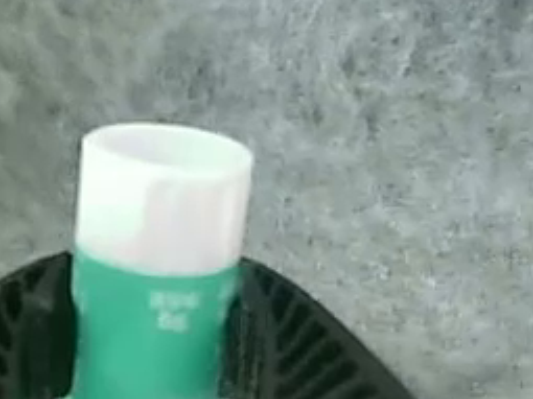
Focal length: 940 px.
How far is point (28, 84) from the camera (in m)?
0.247
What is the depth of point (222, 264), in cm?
11.8
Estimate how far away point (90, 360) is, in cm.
12.0
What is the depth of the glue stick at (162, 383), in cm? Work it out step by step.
Actual size ≈ 1.9 cm
Edges: (74, 376), (218, 389)
Size in pixels = √((218 − 74)² + (389 − 376)²) = 145 px
Distance from the camera = focal length × actual size / size in pixels = 940 × 1.9 / 145 = 12.3 cm
